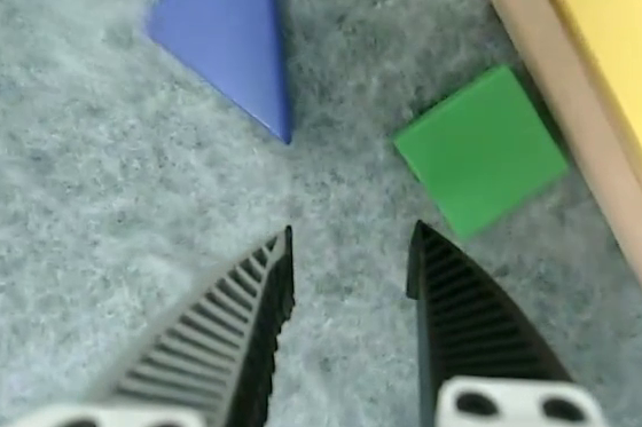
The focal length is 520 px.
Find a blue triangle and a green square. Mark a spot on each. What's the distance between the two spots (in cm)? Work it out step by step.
Blue triangle: at (229, 12), depth: about 13.0 cm
Green square: at (480, 150), depth: about 14.0 cm
Difference across the image: about 7.4 cm
Depth difference = 14.0 - 13.0 = 1.0 cm
Distance = sqrt(difference across the image^2 + depth difference^2) = sqrt(7.4^2 + 1.0^2) = 7.5 cm
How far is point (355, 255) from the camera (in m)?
0.158
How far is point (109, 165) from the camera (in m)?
0.150
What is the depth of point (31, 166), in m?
0.149
